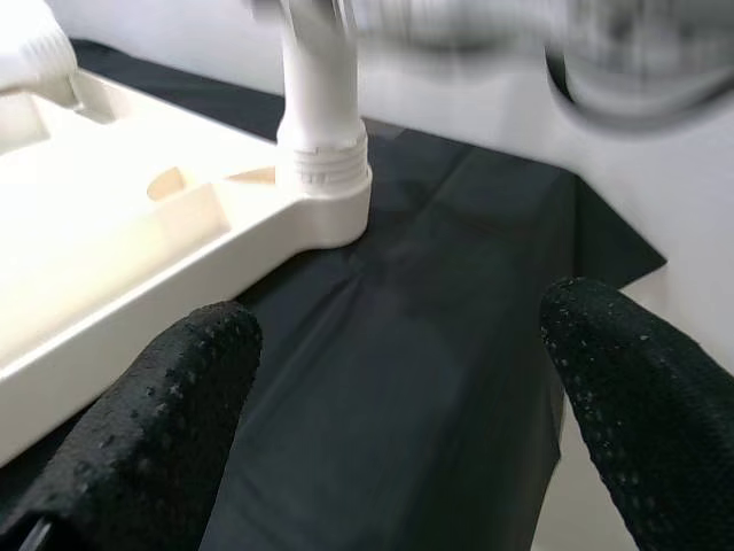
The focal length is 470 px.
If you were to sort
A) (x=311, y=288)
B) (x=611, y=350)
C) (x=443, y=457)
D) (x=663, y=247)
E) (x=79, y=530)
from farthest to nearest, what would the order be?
(x=663, y=247) → (x=311, y=288) → (x=443, y=457) → (x=611, y=350) → (x=79, y=530)

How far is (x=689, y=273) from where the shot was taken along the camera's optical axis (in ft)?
1.336

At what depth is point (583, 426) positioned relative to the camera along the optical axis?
0.263 ft

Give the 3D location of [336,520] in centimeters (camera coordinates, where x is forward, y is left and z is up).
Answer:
(19.4, 1.4, -10.2)

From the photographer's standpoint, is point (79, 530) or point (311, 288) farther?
point (311, 288)

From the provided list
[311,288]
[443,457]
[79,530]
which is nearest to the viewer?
[79,530]

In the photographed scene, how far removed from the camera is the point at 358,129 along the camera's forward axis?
30.0 centimetres

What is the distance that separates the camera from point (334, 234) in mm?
322

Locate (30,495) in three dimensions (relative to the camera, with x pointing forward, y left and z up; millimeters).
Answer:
(53, 39, -25)

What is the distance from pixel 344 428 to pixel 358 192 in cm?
15.7

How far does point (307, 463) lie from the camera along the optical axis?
21.3 centimetres

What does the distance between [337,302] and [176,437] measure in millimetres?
227

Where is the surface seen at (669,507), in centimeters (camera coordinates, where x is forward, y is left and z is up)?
(6.3, -4.1, -3.2)

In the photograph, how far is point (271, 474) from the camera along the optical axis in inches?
8.14

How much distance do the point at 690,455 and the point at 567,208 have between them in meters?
0.366

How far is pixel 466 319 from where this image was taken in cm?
28.2

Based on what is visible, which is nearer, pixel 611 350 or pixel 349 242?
pixel 611 350

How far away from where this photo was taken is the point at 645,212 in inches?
15.79

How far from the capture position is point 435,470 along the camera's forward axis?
0.699ft

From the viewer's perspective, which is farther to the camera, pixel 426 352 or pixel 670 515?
pixel 426 352

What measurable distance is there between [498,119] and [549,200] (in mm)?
96
